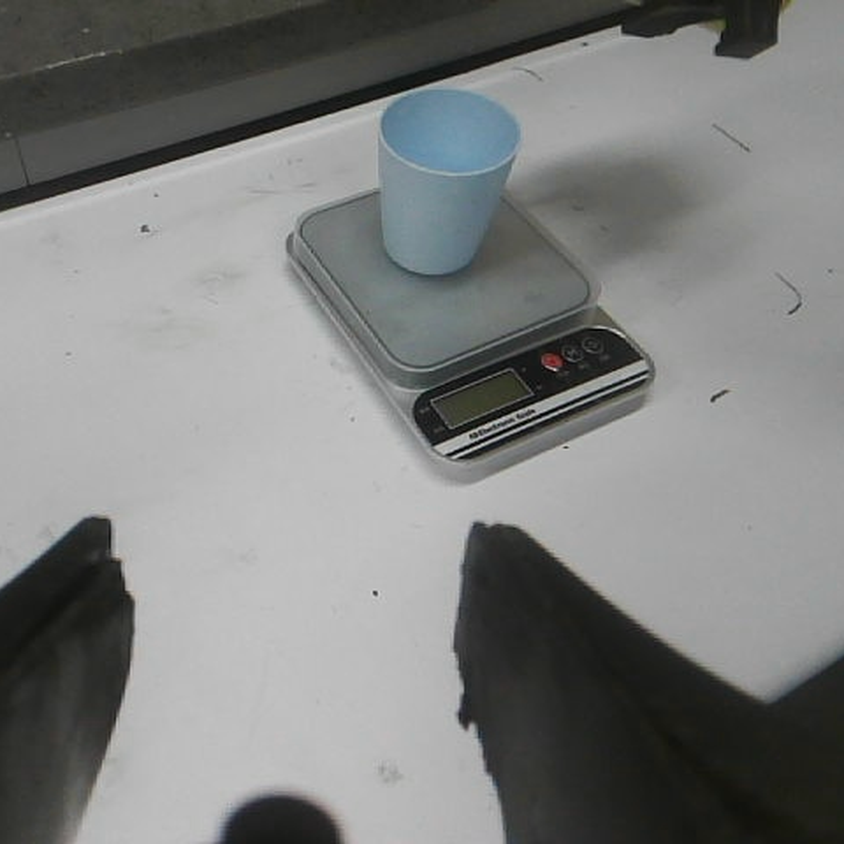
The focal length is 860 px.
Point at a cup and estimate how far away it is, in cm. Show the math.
Location: (449, 141)
Edges: (402, 265), (465, 90)
Size in pixels = √((465 - 402)² + (265 - 90)²) = 186 px
Actual size ≈ 10.0 cm
Distance = focal length × actual size / size in pixels = 860 × 10.0 / 186 = 46.2 cm
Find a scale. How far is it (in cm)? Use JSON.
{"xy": [496, 356], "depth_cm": 48.0}
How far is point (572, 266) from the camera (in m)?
0.511
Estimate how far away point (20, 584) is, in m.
0.094
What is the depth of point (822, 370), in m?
0.511
